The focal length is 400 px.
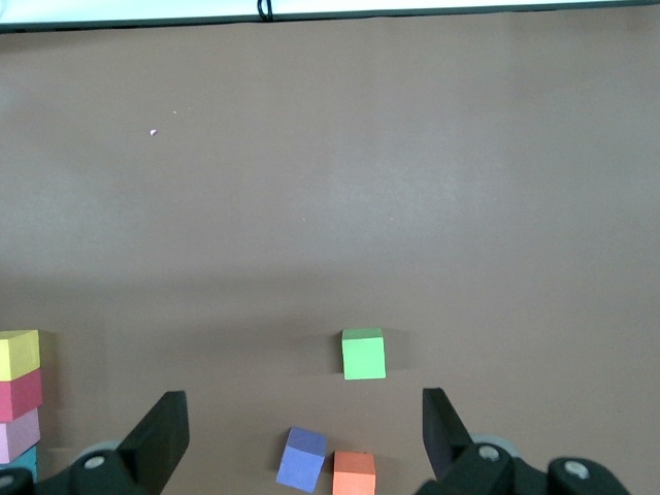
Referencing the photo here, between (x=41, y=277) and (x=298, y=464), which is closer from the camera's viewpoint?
(x=298, y=464)

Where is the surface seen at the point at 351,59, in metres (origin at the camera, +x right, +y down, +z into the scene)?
(0.029, -0.293, 0.612)

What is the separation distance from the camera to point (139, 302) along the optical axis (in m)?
0.63

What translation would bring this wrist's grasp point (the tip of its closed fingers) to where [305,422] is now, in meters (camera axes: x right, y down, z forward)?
(-0.032, 0.218, 0.475)

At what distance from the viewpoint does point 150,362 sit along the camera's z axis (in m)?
0.64

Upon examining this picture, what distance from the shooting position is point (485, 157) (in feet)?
2.02

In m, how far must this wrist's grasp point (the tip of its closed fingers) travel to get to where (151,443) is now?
0.06

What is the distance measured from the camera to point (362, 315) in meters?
0.63

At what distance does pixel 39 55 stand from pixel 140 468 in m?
0.74

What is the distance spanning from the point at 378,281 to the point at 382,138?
0.725 feet

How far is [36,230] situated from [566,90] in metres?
0.86

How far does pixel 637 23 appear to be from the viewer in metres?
0.60

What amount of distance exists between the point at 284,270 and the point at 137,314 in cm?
24.5

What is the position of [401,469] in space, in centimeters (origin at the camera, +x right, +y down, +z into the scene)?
(11.2, 35.6, 64.0)

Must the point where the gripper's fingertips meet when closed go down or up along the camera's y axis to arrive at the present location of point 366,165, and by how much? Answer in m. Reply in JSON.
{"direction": "up", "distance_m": 0.189}

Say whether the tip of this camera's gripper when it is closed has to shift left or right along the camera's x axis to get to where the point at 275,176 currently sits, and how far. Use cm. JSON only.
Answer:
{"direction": "left", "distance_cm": 7.7}

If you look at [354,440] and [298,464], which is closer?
[298,464]

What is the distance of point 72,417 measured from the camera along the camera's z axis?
0.64 meters

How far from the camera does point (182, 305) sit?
632 mm

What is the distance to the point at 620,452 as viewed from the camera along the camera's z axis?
0.64 meters

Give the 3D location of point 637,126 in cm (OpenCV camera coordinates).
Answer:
(47.2, -19.0, 61.1)

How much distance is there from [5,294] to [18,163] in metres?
0.21

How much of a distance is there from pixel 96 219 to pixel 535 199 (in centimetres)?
69.1

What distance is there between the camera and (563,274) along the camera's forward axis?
0.62 m
